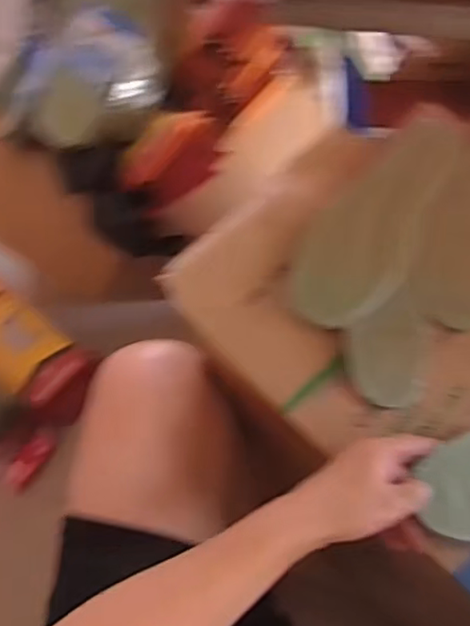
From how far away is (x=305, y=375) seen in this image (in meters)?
0.52

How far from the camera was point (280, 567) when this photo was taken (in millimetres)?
421

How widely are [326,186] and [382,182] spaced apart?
0.06 metres

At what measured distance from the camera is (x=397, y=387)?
1.702 feet

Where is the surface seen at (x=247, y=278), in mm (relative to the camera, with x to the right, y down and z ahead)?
(12, -30, 548)

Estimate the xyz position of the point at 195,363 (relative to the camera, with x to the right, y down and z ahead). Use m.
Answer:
(-0.036, 0.048, 0.581)

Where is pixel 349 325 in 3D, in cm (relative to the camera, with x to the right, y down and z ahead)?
(10.2, 1.2, 53.7)

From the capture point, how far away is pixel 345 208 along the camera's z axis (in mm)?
573

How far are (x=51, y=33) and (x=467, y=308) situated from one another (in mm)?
665

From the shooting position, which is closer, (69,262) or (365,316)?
(365,316)

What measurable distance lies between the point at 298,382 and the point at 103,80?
0.50 meters

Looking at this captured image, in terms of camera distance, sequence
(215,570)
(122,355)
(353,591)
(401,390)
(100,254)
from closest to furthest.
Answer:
(215,570) → (401,390) → (122,355) → (353,591) → (100,254)

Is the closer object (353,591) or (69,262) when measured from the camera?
(353,591)

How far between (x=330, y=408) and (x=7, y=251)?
630 millimetres

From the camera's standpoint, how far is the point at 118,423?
1.850 feet

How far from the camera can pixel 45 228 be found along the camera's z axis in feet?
3.06

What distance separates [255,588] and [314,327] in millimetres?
223

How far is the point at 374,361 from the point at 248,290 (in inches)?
5.01

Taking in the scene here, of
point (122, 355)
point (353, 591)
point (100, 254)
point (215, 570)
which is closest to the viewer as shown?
point (215, 570)

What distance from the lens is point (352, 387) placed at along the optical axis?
0.52m

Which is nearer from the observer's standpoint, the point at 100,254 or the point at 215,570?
the point at 215,570

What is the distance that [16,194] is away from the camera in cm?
91.2

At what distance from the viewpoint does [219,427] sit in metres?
0.57
